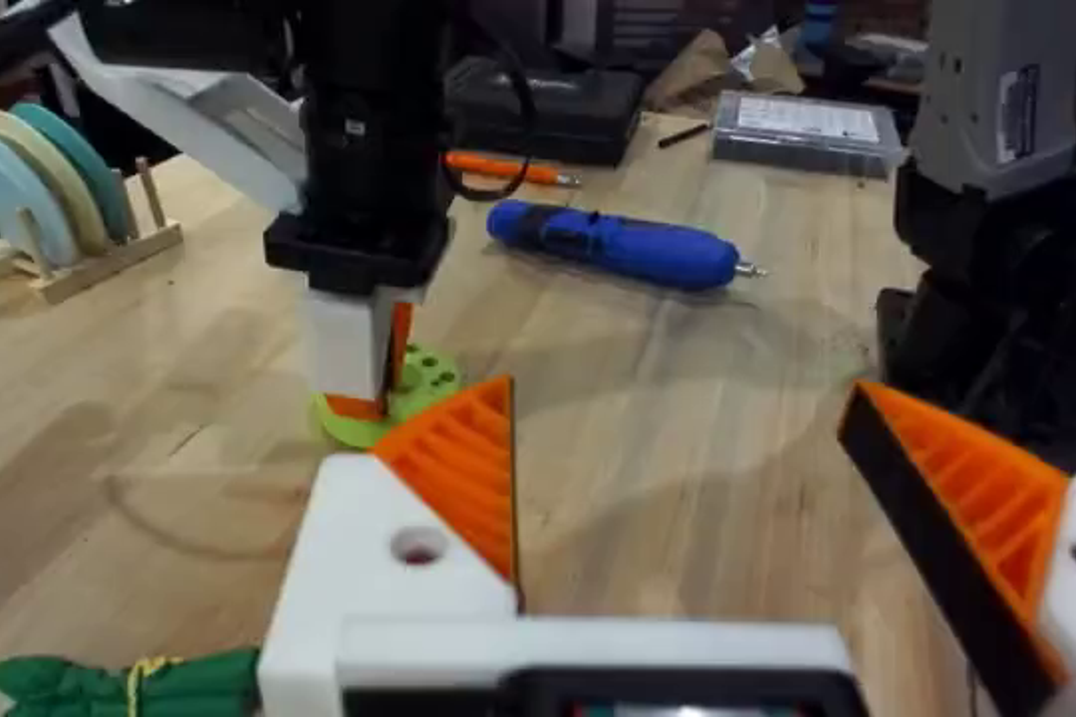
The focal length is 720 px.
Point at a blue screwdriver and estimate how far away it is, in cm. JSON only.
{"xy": [670, 255], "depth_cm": 55.1}
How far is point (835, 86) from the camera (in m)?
1.518
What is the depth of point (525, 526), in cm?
37.3
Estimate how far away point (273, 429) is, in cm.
42.8
